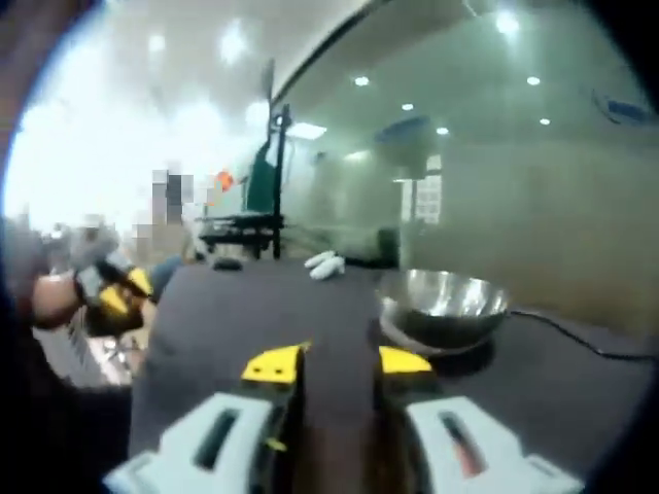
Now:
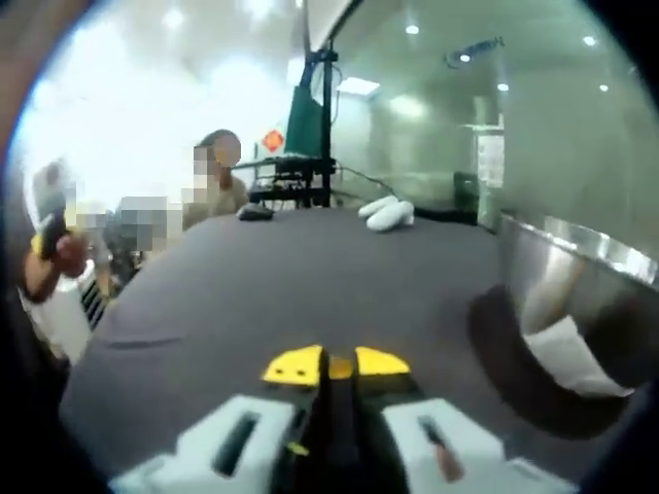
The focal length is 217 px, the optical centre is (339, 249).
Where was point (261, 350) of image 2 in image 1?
[267, 344]
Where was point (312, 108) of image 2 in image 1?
[268, 171]
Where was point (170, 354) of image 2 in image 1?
[219, 352]
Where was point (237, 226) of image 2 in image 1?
[213, 275]
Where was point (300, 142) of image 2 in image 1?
[256, 200]
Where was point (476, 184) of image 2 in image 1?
[396, 237]
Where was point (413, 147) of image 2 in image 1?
[349, 205]
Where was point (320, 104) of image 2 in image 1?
[274, 166]
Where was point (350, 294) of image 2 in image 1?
[304, 319]
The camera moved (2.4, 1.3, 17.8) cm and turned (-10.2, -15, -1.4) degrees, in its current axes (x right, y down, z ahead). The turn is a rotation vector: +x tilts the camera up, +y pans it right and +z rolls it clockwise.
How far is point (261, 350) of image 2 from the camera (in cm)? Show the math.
In image 1: (267, 344)
Lens distortion: too large to triangulate
Estimated depth ≈ 12.2 cm
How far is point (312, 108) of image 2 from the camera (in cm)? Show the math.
In image 1: (268, 171)
Lens distortion: too large to triangulate
Estimated depth ≈ 68.8 cm
